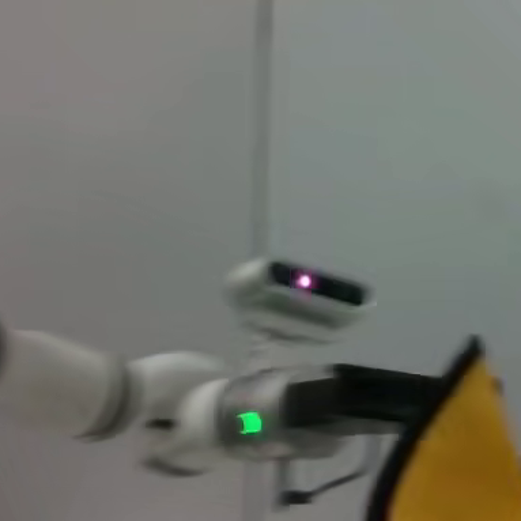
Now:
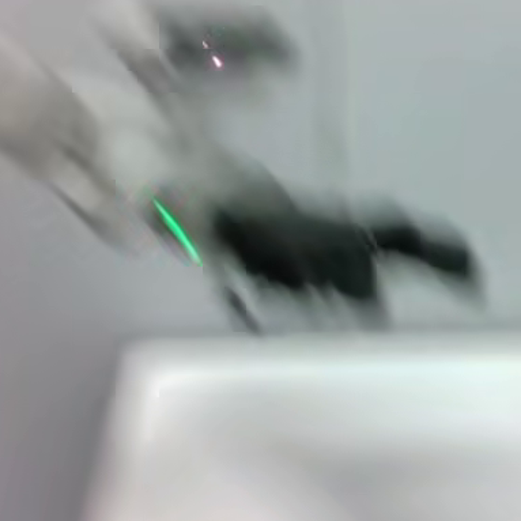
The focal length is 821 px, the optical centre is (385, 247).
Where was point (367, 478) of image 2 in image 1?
out of view
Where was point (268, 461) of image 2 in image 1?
out of view
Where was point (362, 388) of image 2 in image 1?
out of view
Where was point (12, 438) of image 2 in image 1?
out of view
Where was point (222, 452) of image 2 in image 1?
out of view
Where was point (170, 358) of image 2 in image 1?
out of view
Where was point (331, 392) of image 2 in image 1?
out of view
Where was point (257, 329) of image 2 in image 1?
out of view
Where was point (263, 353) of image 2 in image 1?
out of view
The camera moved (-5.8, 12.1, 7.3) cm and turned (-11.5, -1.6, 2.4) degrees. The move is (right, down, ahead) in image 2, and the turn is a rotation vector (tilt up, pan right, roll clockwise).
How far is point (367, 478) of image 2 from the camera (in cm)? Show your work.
In image 1: out of view, so can't triangulate
Depth by eye ≈ 63.7 cm
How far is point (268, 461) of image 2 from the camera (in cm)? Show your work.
In image 1: out of view, so can't triangulate
Depth by eye ≈ 65.1 cm
